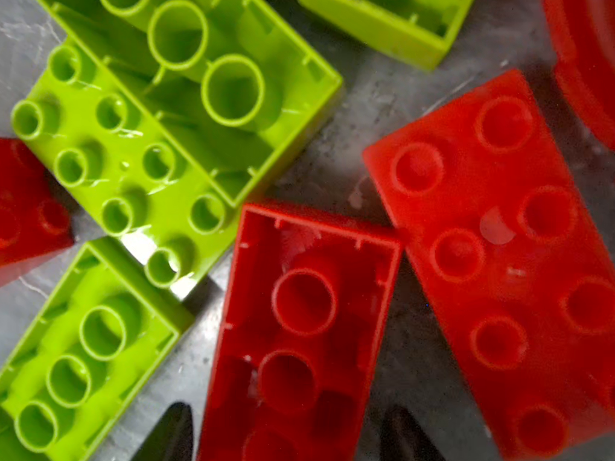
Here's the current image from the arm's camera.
If the image were flipped only top to bottom, which side of the upside-down red brick located at (x=298, y=318) would the studs-up red brick located at (x=518, y=261) be on, left or right? -> right
Which image direction, right or left, takes a centred tool away from the studs-up red brick located at (x=518, y=261)? -> left
